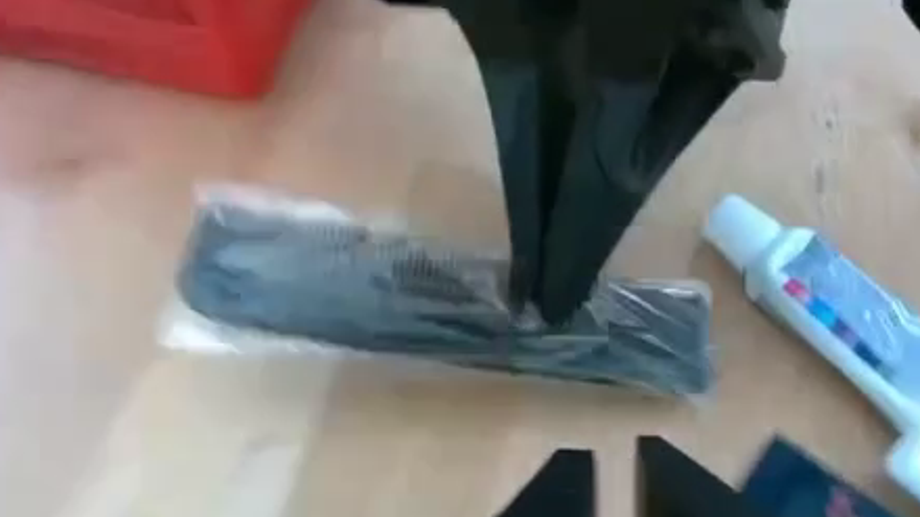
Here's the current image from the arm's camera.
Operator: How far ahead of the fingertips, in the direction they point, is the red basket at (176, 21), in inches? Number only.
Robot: 4.5
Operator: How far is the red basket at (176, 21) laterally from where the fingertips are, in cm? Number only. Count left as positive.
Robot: 11.6
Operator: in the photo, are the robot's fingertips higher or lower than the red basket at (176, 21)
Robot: lower
